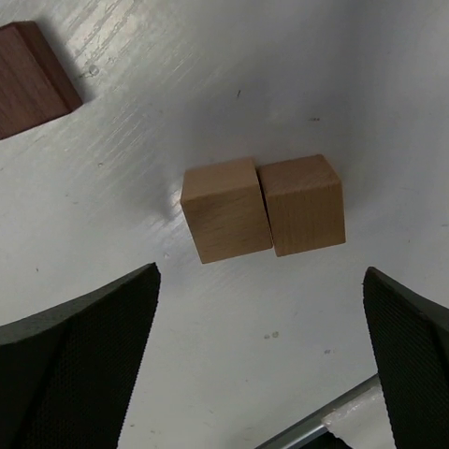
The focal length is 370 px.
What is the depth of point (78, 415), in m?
0.089
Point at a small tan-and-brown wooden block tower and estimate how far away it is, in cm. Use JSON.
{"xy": [222, 196], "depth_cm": 13.2}
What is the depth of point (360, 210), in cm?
17.8
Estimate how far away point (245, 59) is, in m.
0.136
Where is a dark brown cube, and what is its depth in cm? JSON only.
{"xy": [24, 89], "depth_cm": 12.0}
